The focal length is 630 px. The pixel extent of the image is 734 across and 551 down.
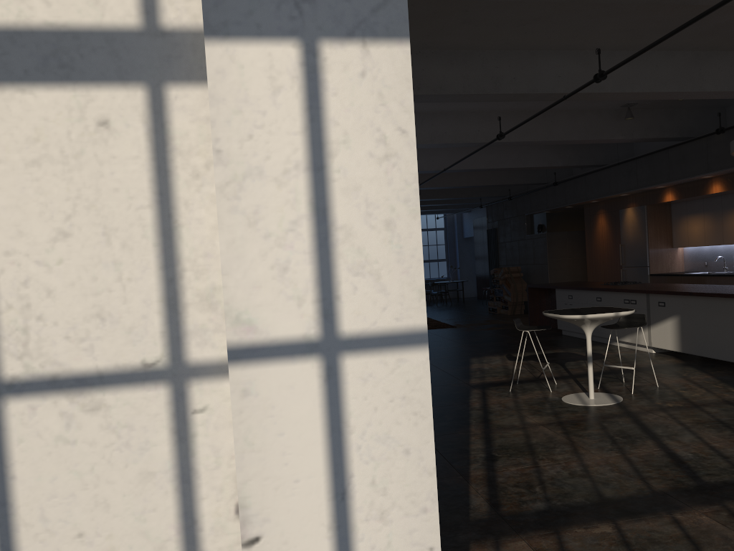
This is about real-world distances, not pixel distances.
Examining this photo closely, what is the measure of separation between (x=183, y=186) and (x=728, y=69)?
8485mm

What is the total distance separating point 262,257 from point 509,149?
42.4 feet

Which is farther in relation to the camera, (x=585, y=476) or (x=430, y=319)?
(x=430, y=319)

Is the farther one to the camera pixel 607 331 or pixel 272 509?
pixel 607 331

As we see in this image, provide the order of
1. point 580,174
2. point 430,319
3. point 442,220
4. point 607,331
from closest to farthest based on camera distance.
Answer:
point 607,331 < point 580,174 < point 430,319 < point 442,220

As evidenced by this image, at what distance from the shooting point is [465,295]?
26705 mm

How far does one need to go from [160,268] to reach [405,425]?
607mm

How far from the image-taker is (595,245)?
14.9 meters

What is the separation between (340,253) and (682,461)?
422 cm

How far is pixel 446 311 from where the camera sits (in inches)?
792

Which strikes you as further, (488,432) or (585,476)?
(488,432)

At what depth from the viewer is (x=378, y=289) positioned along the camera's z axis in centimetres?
129

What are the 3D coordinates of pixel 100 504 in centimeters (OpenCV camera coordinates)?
(-61, 45, 132)

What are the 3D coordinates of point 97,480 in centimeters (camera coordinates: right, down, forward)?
(-62, 40, 132)

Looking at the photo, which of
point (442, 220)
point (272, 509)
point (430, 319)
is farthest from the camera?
point (442, 220)

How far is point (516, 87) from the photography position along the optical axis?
7420 millimetres

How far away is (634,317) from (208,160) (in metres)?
6.73

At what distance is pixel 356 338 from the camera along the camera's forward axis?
1.28 m

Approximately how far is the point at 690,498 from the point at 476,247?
69.8ft

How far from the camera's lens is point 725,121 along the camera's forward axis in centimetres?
1127

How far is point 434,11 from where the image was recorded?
6.12 metres

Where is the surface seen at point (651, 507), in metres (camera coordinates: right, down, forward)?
(1.56, 1.32, 3.83)

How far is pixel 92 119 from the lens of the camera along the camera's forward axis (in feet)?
4.27
